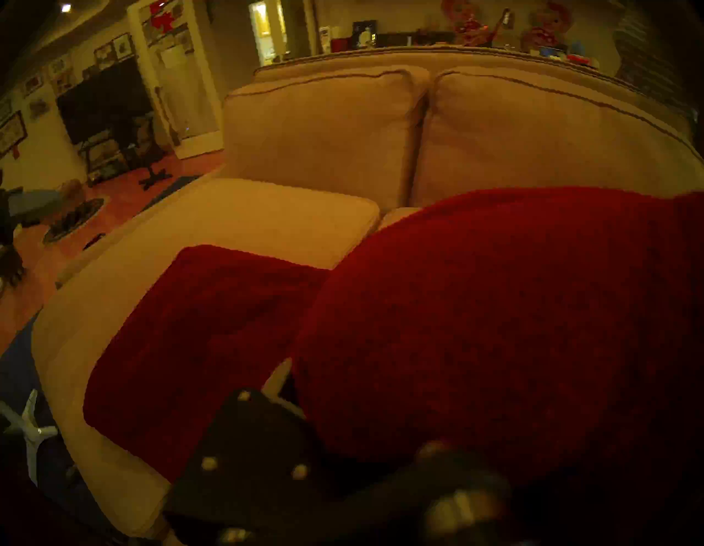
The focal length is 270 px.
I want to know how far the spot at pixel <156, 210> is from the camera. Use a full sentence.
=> Relative to the camera, the spot at pixel <156, 210> sits at a depth of 73.8 cm.
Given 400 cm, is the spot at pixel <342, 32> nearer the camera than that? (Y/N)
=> Y
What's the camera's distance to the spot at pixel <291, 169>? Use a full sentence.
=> The spot at pixel <291, 169> has a depth from the camera of 67.1 cm.
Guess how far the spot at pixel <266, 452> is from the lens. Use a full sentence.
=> The distance from the camera to the spot at pixel <266, 452> comes out to 6.0 cm.
